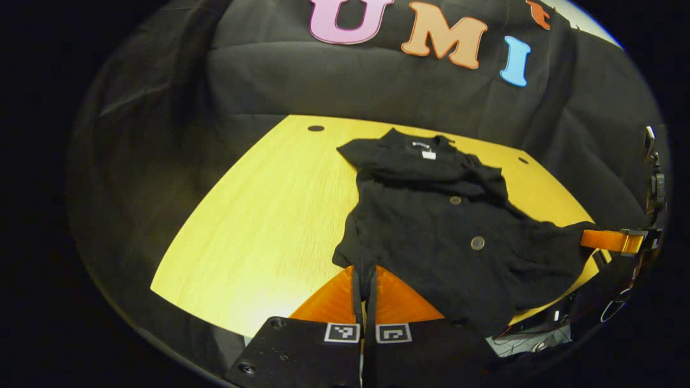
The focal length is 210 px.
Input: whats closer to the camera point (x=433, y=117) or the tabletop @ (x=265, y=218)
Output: the tabletop @ (x=265, y=218)
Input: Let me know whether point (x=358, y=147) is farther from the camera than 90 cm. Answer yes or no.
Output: no
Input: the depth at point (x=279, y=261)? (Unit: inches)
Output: 9.2 in
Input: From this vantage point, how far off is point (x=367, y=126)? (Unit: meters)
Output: 0.658 m
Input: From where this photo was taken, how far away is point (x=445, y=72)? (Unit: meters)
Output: 0.552 m
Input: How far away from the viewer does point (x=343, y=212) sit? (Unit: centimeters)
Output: 31.5 cm
